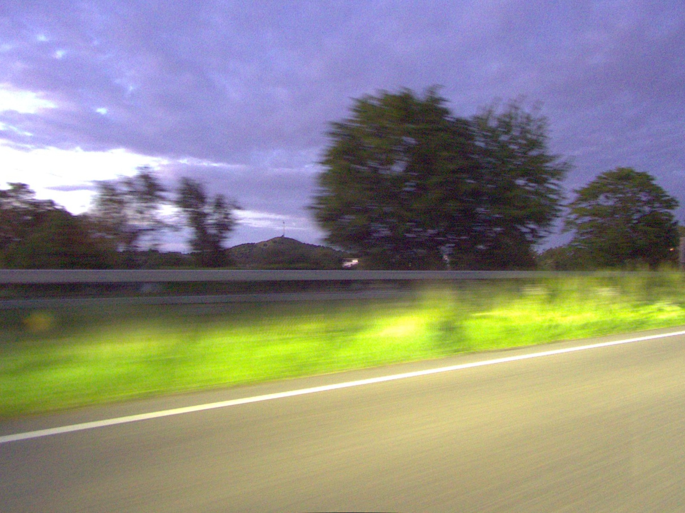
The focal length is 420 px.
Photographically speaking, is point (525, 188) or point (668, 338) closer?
point (668, 338)

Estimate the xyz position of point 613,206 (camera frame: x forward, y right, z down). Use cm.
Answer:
(3627, 2377, -422)

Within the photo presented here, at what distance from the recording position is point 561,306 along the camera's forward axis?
28.9ft

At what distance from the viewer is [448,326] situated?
7.88 meters

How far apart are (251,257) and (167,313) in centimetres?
3668

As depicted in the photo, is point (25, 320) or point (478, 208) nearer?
point (25, 320)

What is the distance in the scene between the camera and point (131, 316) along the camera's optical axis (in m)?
5.58

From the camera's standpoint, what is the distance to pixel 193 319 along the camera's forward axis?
259 inches

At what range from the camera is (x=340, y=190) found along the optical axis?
22.3 m

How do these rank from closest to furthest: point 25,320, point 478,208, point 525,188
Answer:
point 25,320 < point 525,188 < point 478,208

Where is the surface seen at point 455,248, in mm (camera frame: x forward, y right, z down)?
(31576, 8519, -612)

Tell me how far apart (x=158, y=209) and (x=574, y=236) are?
121 ft

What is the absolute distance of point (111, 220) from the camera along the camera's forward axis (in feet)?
94.4

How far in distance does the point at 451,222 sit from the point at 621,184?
85.6 ft

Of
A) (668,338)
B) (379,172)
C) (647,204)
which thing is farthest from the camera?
(647,204)

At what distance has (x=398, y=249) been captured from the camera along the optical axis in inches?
970

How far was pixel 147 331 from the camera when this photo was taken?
528 centimetres

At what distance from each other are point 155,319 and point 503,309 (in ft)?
21.2

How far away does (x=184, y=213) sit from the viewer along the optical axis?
3448 centimetres

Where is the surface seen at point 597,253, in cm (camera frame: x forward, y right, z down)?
(3749, 2310, -23)

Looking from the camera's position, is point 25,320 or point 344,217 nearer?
point 25,320

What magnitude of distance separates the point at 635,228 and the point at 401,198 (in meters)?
30.4

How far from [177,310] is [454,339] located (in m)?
4.45
